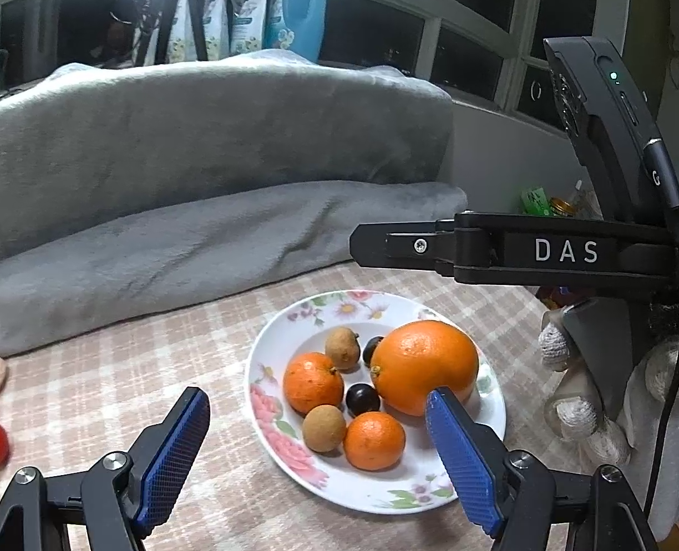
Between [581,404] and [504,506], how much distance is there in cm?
8.0

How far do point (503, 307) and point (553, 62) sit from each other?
295mm

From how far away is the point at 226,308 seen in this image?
287 mm

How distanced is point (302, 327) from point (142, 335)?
5.27 inches

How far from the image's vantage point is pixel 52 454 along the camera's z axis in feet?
0.466

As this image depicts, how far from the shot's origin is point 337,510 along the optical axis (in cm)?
16.6

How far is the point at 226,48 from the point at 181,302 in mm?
551

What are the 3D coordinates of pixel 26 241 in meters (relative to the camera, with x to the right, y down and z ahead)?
(-0.270, -0.036, 0.203)

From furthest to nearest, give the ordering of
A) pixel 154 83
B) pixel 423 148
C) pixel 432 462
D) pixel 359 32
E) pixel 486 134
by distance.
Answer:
pixel 359 32
pixel 486 134
pixel 423 148
pixel 154 83
pixel 432 462

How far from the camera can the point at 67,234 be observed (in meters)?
0.228

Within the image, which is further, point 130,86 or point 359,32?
point 359,32

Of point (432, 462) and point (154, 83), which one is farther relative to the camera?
point (154, 83)

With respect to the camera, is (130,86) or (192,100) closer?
(130,86)

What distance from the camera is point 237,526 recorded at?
0.481 feet

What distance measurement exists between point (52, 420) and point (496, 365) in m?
0.370

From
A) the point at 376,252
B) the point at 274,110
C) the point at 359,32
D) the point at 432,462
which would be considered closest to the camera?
the point at 376,252

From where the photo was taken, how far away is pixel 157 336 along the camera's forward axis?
0.246 m

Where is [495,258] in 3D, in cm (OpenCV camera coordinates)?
(4.5, -0.5, 9.2)

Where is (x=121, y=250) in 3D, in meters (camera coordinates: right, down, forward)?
(-0.176, -0.023, 0.238)

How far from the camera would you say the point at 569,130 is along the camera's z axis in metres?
0.139

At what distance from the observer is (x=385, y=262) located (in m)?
0.138

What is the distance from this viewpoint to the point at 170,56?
0.486 meters

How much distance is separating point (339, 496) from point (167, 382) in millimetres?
147
